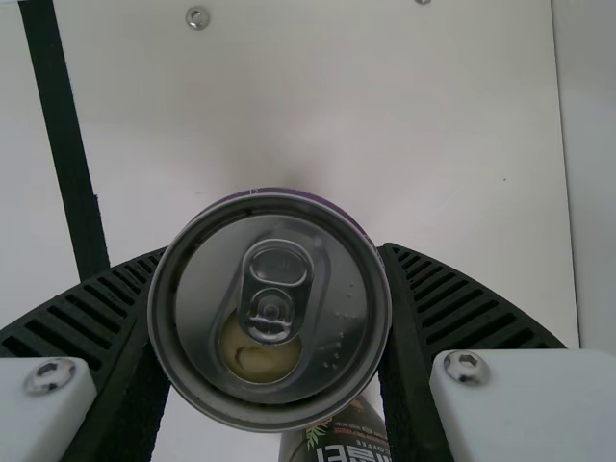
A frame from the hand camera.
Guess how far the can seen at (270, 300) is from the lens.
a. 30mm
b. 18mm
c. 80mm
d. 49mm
c.
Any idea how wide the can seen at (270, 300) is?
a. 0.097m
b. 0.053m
b.
